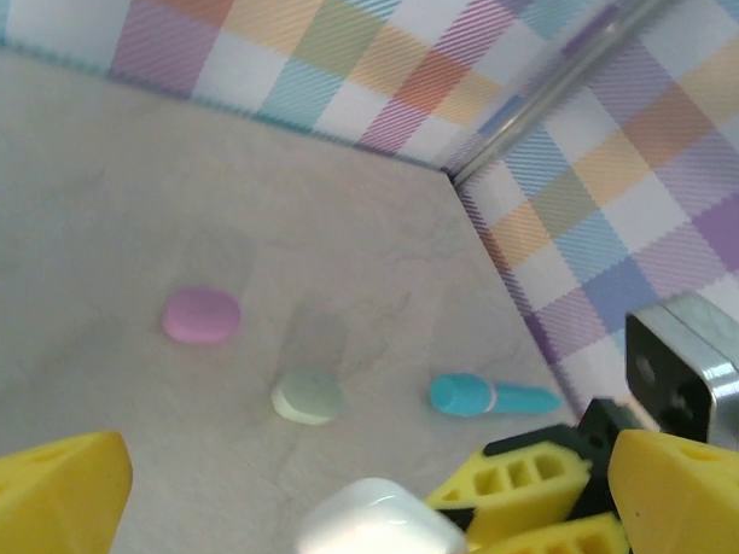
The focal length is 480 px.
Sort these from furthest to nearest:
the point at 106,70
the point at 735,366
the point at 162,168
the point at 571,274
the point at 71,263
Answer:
the point at 571,274
the point at 106,70
the point at 162,168
the point at 71,263
the point at 735,366

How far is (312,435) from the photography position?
1.296 feet

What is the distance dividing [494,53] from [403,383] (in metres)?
0.495

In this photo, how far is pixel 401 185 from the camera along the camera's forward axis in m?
0.730

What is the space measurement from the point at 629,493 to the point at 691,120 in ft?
2.421

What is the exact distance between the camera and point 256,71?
1.848 feet

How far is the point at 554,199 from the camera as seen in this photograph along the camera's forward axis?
31.13 inches

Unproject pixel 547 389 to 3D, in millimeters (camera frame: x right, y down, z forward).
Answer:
(253, 160, 671)

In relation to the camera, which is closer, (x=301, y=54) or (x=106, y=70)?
(x=106, y=70)

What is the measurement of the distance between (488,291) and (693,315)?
22.44 inches

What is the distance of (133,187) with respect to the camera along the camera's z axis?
16.51 inches

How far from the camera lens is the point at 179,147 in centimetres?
48.3

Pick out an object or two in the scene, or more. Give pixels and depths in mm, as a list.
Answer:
- pink pebble-shaped case (201, 315): 363 mm
- teal wand (488, 397): 507 mm

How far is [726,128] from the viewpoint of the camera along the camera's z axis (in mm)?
624

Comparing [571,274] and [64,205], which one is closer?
[64,205]

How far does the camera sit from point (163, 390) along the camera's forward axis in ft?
1.115

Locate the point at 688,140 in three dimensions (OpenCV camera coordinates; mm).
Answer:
(443, -189, 655)

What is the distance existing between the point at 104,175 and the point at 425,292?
38.1 cm
